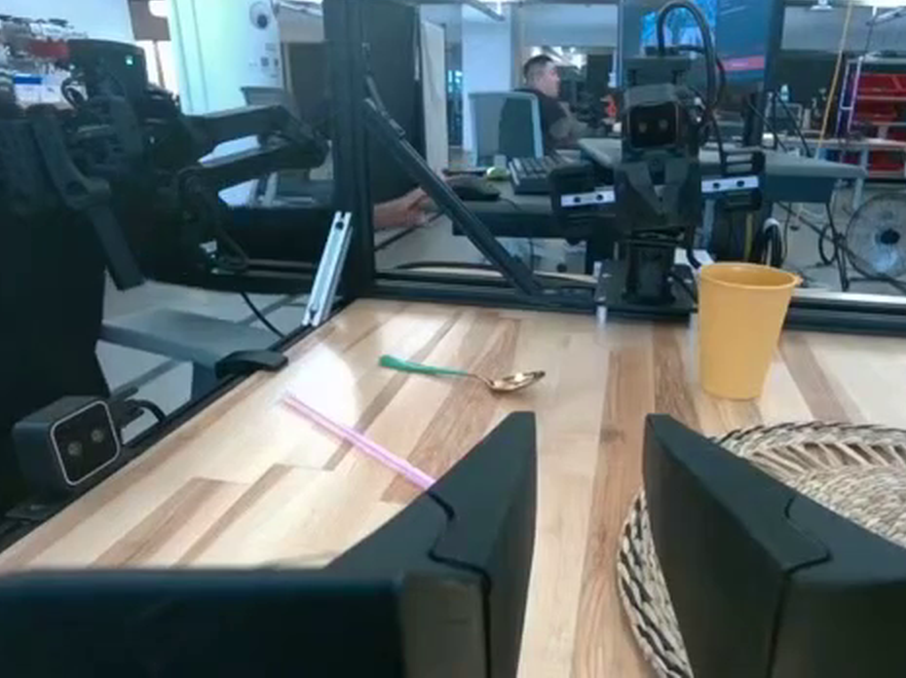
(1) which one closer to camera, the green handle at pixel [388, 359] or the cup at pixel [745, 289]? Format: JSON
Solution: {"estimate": "cup"}
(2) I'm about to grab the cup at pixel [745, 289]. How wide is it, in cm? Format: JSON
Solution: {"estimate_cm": 6.6}
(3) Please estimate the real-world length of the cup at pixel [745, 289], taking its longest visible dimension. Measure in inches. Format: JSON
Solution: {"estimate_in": 4.6}
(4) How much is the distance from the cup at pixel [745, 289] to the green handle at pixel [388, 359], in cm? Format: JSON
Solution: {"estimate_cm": 32.8}
